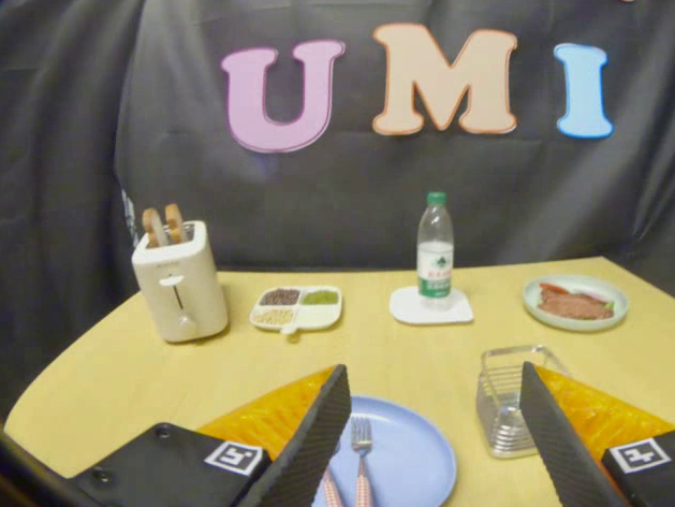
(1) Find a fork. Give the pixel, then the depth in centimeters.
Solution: <363, 476>, 27.1 cm
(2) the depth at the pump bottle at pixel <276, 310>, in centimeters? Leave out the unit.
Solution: not visible
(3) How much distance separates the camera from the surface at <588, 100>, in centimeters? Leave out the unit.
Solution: 63.6
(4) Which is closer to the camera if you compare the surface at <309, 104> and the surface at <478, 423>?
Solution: surface at <478, 423>
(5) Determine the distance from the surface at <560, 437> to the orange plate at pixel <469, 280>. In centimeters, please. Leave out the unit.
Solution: not in the image
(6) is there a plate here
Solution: yes
